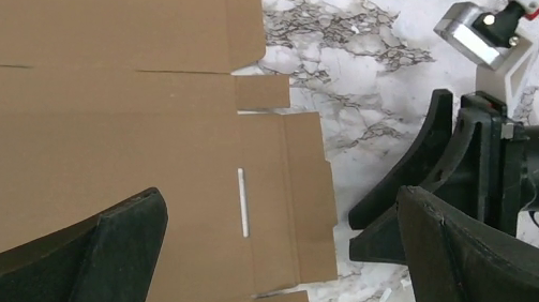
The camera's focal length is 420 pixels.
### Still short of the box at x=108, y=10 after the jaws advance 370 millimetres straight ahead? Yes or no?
no

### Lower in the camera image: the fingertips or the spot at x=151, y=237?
the spot at x=151, y=237

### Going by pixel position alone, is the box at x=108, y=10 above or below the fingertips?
above

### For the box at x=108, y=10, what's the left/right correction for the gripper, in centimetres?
left by 12.3 centimetres

